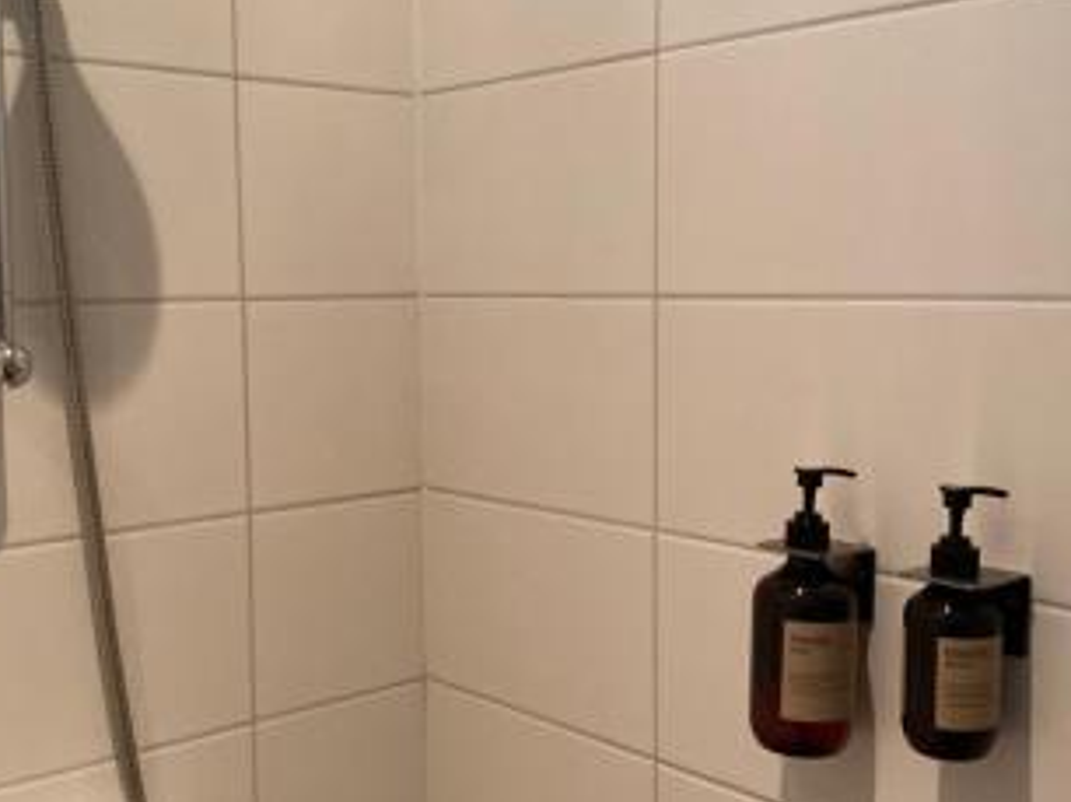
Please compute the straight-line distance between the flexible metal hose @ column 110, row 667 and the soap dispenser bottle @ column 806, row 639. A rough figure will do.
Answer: Just about 0.6m.
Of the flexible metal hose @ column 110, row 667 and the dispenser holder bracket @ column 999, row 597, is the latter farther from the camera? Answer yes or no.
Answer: No.
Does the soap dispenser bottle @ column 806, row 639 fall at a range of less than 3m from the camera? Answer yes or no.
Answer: Yes.
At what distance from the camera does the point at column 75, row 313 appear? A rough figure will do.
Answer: 1.4m, roughly.
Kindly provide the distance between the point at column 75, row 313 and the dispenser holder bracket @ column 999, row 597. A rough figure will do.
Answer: Best guess: 0.7m.
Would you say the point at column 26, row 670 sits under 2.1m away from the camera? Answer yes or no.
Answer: Yes.
